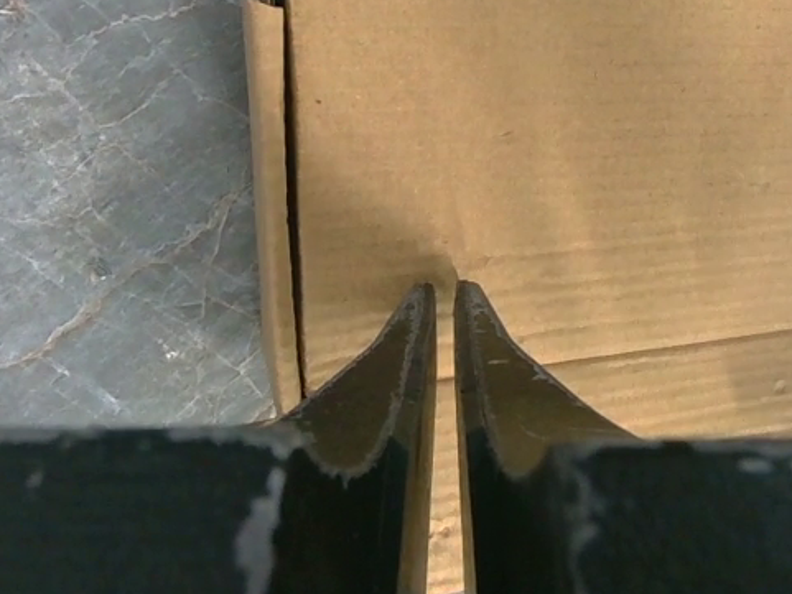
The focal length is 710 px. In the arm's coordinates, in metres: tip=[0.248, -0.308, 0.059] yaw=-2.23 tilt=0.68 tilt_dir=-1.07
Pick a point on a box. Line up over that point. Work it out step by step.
Box: pixel (661, 147)
Where the gripper would land: (387, 229)
Error right in the picture ≈ 0.050 m
Error up in the picture ≈ 0.029 m
Picture right, in the arm's axes = (cos(yaw), sin(yaw)) = (cos(-2.23), sin(-2.23)) = (-0.612, -0.790)
Picture up, in the arm's axes = (-sin(yaw), cos(yaw)) = (0.790, -0.612)
Move = error right × picture right + error up × picture up = 0.050 × (-0.612, -0.790) + 0.029 × (0.790, -0.612) = (-0.008, -0.057) m
New position = tip + move = (0.248, -0.308) + (-0.008, -0.057) = (0.240, -0.365) m
Distance to move = √((-0.008)² + (-0.057)²) = 0.058 m
Lined up before the move (within 0.02 m)? 0.058 ≥ 0.02, so no
